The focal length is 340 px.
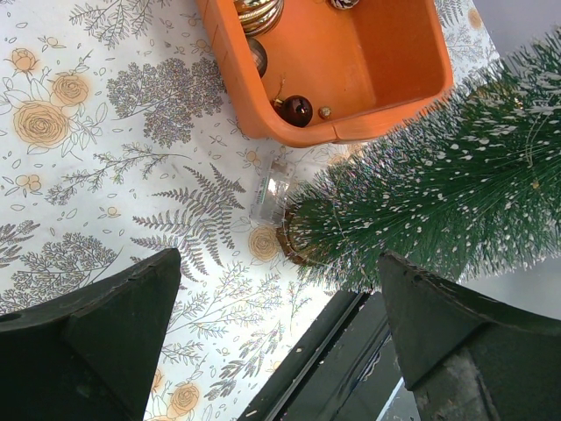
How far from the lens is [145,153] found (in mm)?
333

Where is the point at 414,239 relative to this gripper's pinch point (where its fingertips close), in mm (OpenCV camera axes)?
(79, -4, 49)

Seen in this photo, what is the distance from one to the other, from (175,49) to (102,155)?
13.7cm

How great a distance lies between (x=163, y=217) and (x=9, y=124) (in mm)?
145

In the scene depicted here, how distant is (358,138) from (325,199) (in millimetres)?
82

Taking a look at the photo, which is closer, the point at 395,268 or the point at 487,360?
the point at 487,360

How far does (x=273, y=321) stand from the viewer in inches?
15.11

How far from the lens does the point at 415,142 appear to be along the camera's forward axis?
181 mm

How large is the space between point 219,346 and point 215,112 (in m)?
0.248

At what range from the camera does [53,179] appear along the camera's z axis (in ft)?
0.964

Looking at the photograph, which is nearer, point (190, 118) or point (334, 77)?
point (190, 118)

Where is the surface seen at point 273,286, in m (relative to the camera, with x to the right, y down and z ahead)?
(-0.010, 0.082, 0.388)

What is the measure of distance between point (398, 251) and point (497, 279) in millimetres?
477

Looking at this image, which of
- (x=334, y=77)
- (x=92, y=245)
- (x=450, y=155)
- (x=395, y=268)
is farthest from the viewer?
(x=334, y=77)

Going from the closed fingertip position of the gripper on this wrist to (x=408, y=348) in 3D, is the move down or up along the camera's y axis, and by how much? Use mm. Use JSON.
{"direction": "down", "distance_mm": 26}

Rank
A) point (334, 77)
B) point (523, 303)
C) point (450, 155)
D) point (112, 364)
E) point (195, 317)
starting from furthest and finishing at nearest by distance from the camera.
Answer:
1. point (523, 303)
2. point (334, 77)
3. point (195, 317)
4. point (450, 155)
5. point (112, 364)

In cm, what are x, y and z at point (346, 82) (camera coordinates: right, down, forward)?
(8.8, -17.7, 46.1)

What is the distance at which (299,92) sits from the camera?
16.56 inches

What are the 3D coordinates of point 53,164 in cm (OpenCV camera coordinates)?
(-19.9, -4.3, 29.4)

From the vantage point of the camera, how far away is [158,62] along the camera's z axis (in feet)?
1.135

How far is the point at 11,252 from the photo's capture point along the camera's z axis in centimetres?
27.5

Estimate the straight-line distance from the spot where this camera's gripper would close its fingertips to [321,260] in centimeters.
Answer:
15.8

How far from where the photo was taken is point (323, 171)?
1.373ft

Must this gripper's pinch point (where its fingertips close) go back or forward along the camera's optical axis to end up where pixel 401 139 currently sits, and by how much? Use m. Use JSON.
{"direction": "forward", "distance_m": 0.042}

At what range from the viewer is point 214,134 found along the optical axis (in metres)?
0.369

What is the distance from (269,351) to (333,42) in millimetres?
398

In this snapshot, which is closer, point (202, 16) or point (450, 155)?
point (450, 155)
